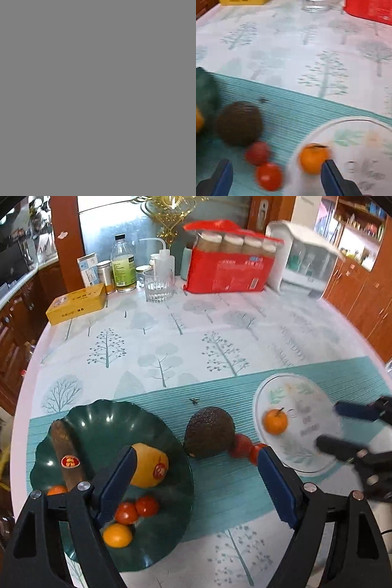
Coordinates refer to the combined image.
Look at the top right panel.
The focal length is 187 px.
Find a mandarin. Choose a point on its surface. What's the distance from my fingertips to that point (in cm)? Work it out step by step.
Where the fingertips would meet: at (278, 165), depth ≈ 12.9 cm
Mandarin: at (313, 154), depth ≈ 21.5 cm
Forward = object depth - fingertip depth = 21.5 - 12.9 = 8.6 cm
Right of the fingertips ≈ 4.2 cm
Down from the fingertips ≈ 1.1 cm
Distance = sqrt(forward^2 + right^2 + down^2) = sqrt(8.6^2 + 4.2^2 + 1.1^2) = 9.6 cm
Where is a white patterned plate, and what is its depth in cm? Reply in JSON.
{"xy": [383, 179], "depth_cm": 21.3}
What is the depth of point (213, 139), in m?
0.28
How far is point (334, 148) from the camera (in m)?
0.25
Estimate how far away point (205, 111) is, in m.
0.29
